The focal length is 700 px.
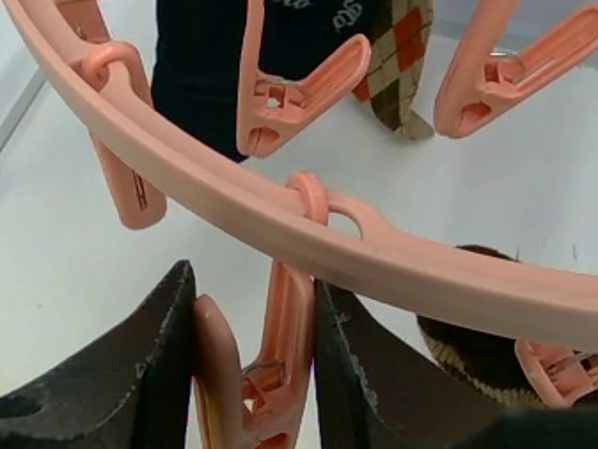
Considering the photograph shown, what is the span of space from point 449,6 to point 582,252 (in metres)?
0.247

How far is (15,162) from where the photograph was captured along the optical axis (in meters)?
0.538

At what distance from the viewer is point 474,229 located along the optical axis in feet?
1.656

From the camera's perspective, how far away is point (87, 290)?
480mm

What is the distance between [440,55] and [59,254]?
0.352 meters

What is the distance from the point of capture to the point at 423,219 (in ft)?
1.671

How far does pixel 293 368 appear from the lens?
0.455ft

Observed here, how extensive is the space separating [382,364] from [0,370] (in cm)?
42.0

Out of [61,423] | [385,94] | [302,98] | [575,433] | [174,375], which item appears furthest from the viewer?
[385,94]

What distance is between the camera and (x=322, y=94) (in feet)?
0.627

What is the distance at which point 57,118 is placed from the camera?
22.08 inches

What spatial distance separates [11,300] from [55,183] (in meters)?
0.100

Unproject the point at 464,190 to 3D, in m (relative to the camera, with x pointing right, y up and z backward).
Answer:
(0.122, 0.025, -0.522)

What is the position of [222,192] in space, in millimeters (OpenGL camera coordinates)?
(-13, 5, -113)

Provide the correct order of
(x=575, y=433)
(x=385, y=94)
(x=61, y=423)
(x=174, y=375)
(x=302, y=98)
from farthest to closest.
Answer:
1. (x=385, y=94)
2. (x=302, y=98)
3. (x=174, y=375)
4. (x=61, y=423)
5. (x=575, y=433)

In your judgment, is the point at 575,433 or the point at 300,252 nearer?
the point at 575,433

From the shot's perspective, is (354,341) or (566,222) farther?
(566,222)

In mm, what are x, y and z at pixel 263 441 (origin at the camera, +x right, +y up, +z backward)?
(-8, -45, -147)

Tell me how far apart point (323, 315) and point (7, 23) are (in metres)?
0.605

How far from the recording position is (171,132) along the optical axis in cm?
12.3

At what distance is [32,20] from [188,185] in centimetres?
5.5

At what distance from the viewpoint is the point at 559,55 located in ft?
0.623
